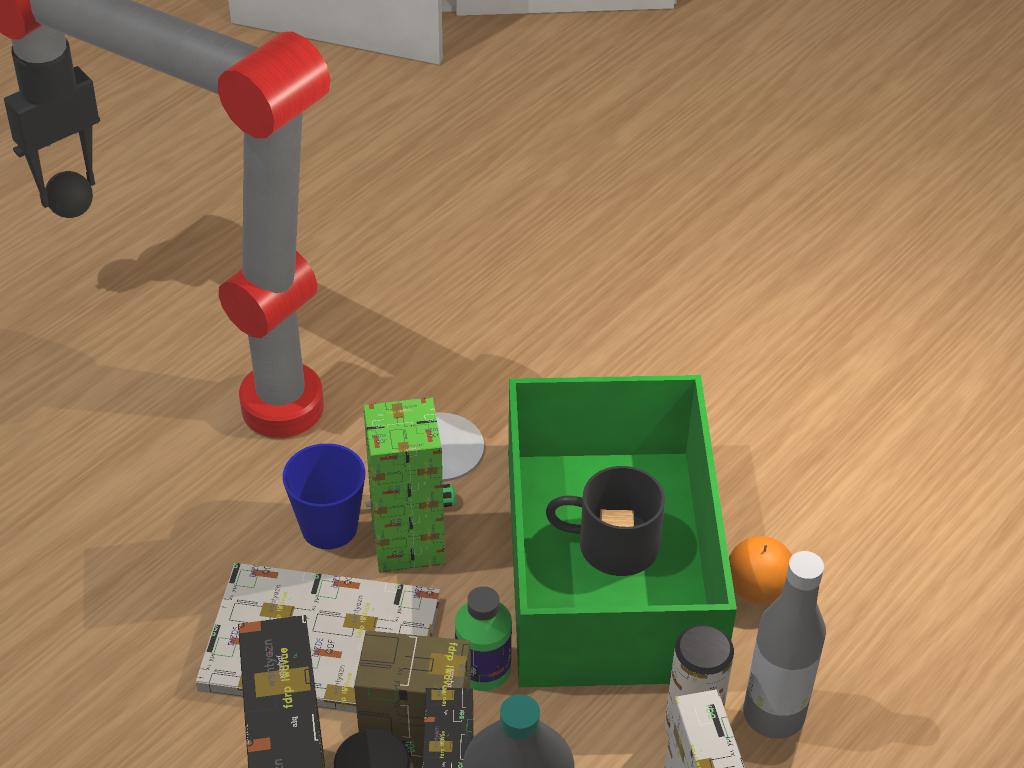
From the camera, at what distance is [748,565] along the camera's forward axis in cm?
171.8

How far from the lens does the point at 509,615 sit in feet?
5.401

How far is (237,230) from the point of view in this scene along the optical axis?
213.9cm

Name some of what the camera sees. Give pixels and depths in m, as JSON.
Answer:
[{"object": "bottle", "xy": [486, 637], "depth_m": 1.625}, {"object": "box", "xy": [405, 483], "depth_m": 1.684}]

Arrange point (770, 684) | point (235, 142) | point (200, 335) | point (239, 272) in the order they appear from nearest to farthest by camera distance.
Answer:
point (770, 684), point (239, 272), point (200, 335), point (235, 142)

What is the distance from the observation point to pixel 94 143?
225.2 centimetres

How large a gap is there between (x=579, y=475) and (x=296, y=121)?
51.3cm

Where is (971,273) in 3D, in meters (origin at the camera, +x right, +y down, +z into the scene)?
(0.555, -0.133, 2.099)

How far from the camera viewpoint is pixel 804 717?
164.8 cm

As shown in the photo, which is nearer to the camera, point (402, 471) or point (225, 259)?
point (402, 471)

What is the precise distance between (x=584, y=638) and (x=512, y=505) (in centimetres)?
19.7

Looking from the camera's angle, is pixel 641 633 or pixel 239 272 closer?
pixel 641 633

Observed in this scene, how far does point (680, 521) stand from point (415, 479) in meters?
0.311

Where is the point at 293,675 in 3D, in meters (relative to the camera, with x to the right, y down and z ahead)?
(-0.181, 0.241, 1.439)

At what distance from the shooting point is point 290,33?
157.6 centimetres

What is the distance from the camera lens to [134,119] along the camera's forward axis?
7.503 ft

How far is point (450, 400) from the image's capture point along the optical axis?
1.946 metres

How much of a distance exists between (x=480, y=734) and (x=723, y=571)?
1.209ft
